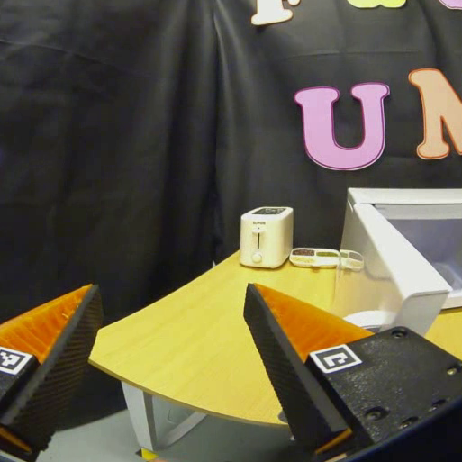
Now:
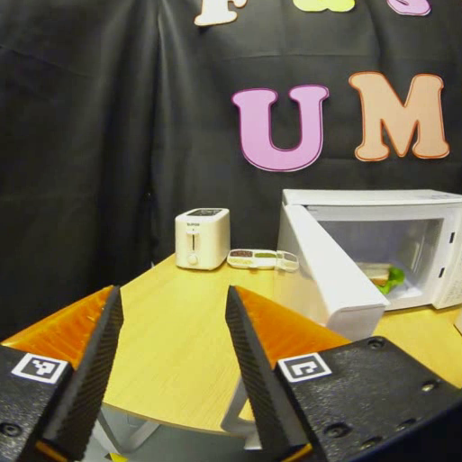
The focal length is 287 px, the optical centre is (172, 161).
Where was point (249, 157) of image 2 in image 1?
[313, 156]
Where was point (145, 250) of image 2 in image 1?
[208, 249]
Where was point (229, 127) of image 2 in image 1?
[291, 126]
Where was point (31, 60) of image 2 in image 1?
[96, 64]
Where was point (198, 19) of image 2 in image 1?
[254, 18]
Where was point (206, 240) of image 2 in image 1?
[271, 239]
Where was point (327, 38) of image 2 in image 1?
[383, 34]
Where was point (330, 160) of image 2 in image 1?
[391, 159]
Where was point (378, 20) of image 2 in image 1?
[430, 15]
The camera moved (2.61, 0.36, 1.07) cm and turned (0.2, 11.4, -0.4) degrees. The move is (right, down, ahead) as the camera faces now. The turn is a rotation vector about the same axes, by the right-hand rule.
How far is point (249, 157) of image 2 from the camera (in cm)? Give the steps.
Same point in image 1: (313, 156)
Lens distortion: too large to triangulate
Depth by eye ~ 92.3 cm
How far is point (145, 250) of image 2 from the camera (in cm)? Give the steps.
Same point in image 1: (208, 249)
Lens distortion: too large to triangulate
Depth by eye ~ 99.6 cm
